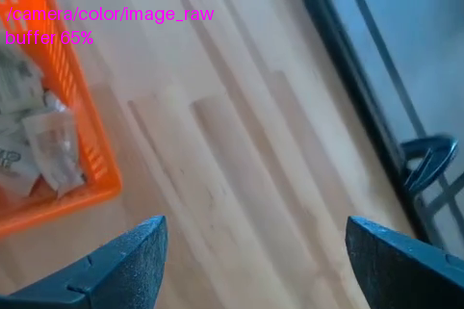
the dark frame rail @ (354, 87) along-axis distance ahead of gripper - 27.0 centimeters
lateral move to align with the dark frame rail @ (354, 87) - 12.9 centimeters to the right
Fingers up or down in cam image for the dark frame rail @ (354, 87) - up
